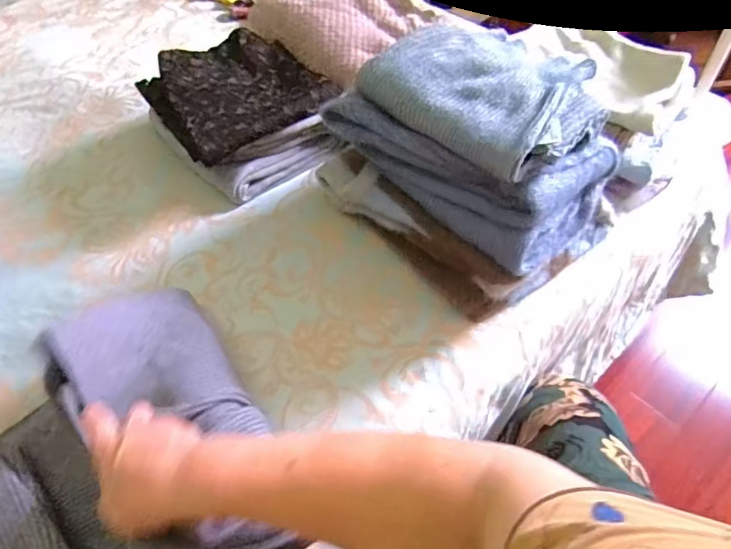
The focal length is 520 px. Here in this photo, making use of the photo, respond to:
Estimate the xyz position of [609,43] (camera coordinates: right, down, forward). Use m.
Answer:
(0.378, -0.358, 0.802)

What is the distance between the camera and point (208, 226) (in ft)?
2.569

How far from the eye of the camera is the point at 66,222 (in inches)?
31.72

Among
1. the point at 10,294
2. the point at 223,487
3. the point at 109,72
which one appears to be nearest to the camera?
the point at 223,487

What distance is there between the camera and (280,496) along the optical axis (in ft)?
1.123

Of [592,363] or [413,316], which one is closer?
[413,316]

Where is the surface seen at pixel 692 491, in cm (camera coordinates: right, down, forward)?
(70.9, 47.2, 112.5)

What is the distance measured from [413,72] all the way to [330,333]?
1.065 feet

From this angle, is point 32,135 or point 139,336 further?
point 32,135

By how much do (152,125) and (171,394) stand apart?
589 mm

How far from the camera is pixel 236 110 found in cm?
76.4

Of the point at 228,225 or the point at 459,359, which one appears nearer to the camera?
the point at 459,359

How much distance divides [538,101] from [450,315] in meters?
0.269

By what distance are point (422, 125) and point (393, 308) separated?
0.230m

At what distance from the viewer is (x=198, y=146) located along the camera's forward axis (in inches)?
28.83

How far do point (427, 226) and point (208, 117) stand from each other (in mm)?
360

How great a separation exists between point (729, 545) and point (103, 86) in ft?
3.786

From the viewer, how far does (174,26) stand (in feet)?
3.991

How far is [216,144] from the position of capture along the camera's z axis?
0.736m

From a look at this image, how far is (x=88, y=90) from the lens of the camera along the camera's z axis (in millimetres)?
1017

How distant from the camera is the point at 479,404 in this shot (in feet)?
2.032

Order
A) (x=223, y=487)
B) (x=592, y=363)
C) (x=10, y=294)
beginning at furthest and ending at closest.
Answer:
(x=592, y=363) > (x=10, y=294) > (x=223, y=487)

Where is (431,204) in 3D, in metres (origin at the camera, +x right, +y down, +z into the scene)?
(0.080, -0.085, 0.628)
